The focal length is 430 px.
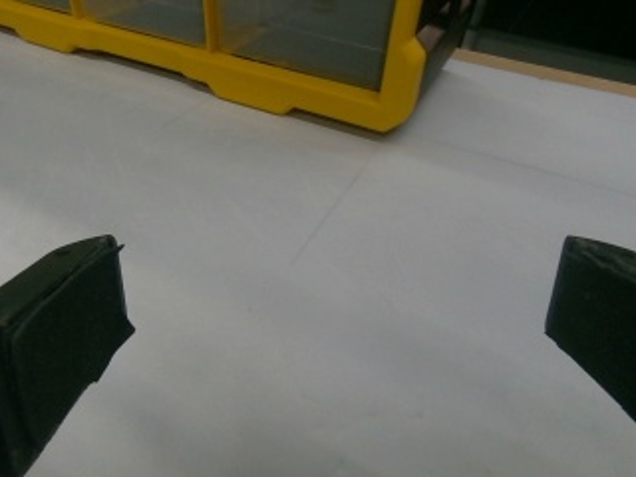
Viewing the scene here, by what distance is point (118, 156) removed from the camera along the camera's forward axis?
0.229 m

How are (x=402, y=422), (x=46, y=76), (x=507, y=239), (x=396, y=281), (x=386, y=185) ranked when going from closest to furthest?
(x=402, y=422) < (x=396, y=281) < (x=507, y=239) < (x=386, y=185) < (x=46, y=76)

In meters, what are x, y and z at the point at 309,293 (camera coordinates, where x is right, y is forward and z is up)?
(-0.004, 0.169, -0.021)

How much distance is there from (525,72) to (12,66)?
40.7 cm

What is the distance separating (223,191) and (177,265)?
0.053 metres

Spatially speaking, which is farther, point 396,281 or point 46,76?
point 46,76

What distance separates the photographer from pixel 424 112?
0.965 feet

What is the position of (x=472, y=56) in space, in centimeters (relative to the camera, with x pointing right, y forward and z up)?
(13.7, 39.1, 16.3)

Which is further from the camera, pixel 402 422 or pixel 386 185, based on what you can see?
pixel 386 185

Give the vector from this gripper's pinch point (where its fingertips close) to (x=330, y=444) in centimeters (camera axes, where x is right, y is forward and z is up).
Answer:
(0.0, 1.4, -5.4)

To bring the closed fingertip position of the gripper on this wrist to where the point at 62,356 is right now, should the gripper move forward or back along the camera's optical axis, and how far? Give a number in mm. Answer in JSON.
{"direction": "back", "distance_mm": 46}

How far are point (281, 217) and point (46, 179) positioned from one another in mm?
119

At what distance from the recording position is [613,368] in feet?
0.258

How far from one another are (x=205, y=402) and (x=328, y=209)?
107 mm

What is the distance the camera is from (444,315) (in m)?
0.166

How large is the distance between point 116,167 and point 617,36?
1614 mm

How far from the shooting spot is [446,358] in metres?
0.152

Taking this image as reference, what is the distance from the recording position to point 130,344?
14.5cm

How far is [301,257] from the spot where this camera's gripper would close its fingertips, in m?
0.071

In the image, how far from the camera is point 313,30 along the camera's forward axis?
243mm

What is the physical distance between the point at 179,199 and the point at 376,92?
126 mm

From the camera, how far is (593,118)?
30.6 centimetres

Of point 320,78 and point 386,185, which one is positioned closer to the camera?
point 386,185

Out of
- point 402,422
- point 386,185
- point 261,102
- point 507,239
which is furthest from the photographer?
point 261,102

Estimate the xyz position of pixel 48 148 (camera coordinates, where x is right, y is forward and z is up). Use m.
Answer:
(-0.147, 0.229, 0.050)

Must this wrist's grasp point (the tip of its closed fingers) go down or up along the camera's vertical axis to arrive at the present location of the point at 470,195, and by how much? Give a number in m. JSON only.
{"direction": "up", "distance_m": 0.029}

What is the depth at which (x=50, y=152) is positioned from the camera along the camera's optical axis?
0.744 feet
